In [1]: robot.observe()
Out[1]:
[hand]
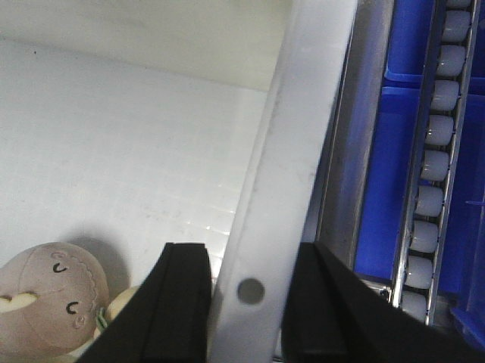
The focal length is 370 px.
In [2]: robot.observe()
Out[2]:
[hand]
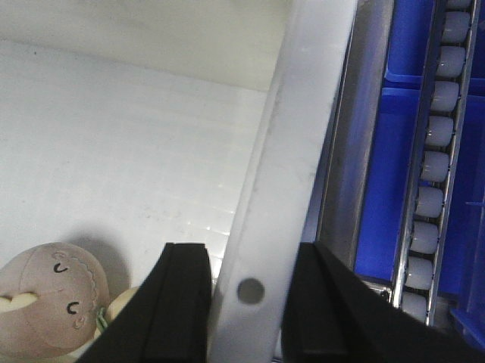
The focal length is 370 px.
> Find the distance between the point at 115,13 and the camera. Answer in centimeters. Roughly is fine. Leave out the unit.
23
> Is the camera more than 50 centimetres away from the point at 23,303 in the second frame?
No
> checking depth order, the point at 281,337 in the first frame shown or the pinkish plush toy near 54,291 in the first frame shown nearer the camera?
point at 281,337 in the first frame shown
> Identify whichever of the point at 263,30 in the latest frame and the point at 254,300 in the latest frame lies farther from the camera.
point at 263,30 in the latest frame
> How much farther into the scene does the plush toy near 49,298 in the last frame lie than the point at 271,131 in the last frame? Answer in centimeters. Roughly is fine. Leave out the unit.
15
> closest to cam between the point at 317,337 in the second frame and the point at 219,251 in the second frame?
point at 317,337 in the second frame
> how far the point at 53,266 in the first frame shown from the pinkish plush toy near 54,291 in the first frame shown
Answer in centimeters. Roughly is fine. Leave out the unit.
2
